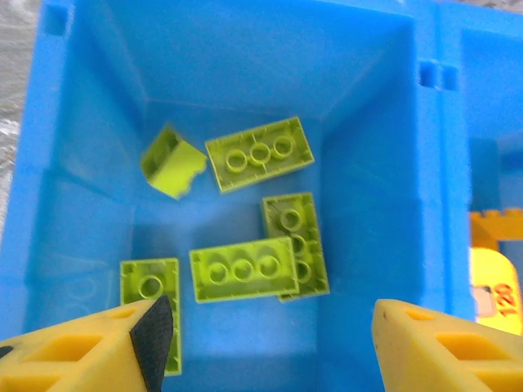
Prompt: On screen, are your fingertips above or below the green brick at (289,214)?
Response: The fingertips appear below the green brick at (289,214) in the photo.

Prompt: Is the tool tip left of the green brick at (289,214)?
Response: yes

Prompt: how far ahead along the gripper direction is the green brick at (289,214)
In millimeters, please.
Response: Approximately 110 mm.

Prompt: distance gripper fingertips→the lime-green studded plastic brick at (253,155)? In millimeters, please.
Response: About 127 mm from the lime-green studded plastic brick at (253,155).

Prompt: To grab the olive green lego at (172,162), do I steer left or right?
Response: I'm going with left.

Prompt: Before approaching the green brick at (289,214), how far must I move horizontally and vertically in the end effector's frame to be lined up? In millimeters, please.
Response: The sideways and vertical offset from the gripper's axis to the green brick at (289,214) is 13 mm to the right and 26 mm down.

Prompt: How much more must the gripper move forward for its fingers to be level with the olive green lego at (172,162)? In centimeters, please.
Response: 10.0 cm along the approach axis.

